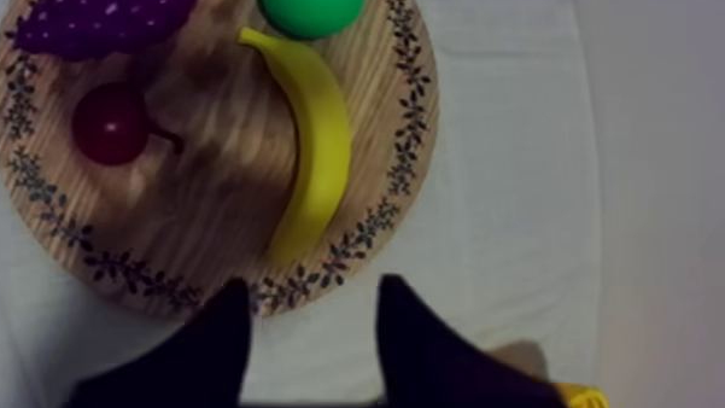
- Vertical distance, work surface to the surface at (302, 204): 3.2 centimeters.
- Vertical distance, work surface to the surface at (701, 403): 13.9 centimeters.
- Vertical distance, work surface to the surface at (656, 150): 6.7 centimeters.
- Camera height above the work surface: 29.3 centimeters.
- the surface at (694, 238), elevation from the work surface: 10.8 centimeters.
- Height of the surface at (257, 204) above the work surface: 0.0 centimeters.
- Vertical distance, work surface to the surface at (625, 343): 3.3 centimeters.
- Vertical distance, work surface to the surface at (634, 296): 4.0 centimeters.
